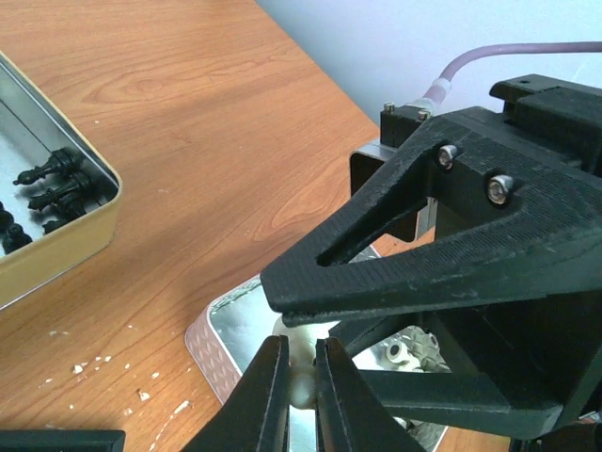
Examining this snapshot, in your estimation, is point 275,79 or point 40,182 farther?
point 275,79

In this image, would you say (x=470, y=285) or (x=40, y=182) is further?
(x=40, y=182)

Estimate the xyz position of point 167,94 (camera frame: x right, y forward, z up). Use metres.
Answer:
(-0.135, 0.379, 0.137)

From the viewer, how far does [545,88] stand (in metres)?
0.105

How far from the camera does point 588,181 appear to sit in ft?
0.249

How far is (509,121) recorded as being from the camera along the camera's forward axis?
10.8 cm

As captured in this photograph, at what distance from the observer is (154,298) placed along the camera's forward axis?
10.48 inches

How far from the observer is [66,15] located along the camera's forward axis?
367 mm

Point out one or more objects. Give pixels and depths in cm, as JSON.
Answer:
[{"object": "single cream-white chessman", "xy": [304, 381], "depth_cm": 8.5}]

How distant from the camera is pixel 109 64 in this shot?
1.187 feet

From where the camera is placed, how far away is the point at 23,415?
199 mm

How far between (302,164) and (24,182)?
0.264m

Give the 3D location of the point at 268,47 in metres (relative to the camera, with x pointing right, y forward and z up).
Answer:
(-0.042, 0.524, 0.257)

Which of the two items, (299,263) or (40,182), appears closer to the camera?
(299,263)

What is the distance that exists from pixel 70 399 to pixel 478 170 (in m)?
0.244

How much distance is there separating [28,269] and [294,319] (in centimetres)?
19.1

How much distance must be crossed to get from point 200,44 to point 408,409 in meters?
0.467

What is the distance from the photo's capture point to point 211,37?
470 millimetres
